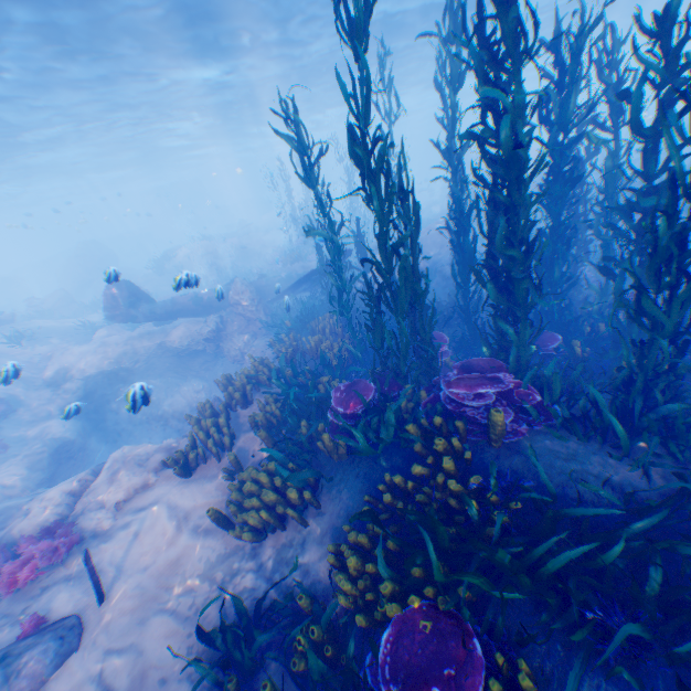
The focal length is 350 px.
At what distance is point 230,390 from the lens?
8955 millimetres

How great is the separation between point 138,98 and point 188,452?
24.8 meters

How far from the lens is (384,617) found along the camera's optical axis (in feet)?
13.2

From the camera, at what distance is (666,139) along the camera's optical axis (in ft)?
13.3

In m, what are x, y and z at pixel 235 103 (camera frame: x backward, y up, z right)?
(-27.95, 19.12, -8.68)

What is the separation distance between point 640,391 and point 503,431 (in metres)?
2.05

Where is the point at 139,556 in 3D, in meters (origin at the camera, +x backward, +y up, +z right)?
(-6.17, -3.71, -3.61)

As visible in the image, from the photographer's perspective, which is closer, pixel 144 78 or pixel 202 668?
pixel 202 668

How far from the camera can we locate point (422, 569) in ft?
13.5

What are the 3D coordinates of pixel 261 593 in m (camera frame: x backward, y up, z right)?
(-5.45, -3.84, -1.31)

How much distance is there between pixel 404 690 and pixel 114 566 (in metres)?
5.44

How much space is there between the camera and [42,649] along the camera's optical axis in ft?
16.2

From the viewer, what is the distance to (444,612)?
3760mm

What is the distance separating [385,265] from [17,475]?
44.3 feet

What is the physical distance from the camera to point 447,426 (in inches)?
216

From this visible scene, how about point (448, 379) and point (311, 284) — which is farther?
point (311, 284)

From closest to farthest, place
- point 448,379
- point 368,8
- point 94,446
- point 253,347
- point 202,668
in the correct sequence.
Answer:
1. point 202,668
2. point 368,8
3. point 448,379
4. point 253,347
5. point 94,446

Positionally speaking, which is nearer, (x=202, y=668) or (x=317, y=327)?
(x=202, y=668)

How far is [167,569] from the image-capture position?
19.6 ft

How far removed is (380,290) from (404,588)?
173 inches

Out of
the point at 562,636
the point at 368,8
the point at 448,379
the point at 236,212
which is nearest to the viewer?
the point at 562,636

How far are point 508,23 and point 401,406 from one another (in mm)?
5599

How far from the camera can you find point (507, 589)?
3.10 meters
